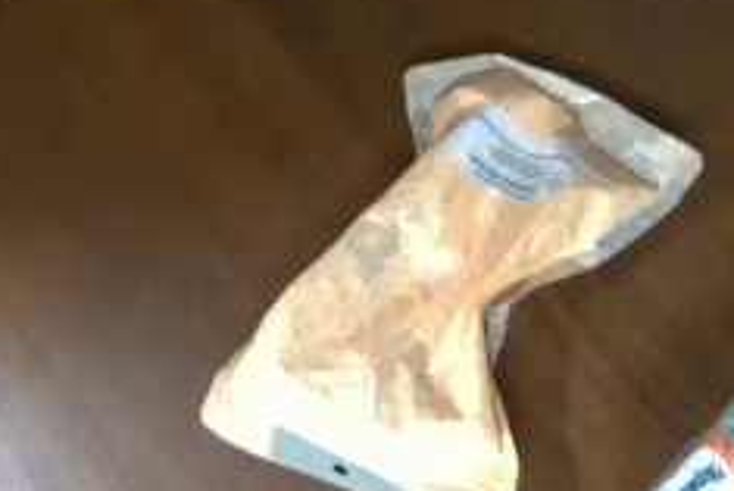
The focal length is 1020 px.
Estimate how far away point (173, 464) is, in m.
0.484
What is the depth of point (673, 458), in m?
0.436
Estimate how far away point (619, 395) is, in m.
0.447
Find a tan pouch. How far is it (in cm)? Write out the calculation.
Pixel: (351, 395)
Edges: (345, 485), (561, 80)
Span in pixels = sqrt((561 - 345)**2 + (485 - 80)**2) = 459 px
Real span ~ 21.4 cm
Distance from the camera = focal length * real span / span in pixels = 1020 * 21.4 / 459 = 47.6 cm
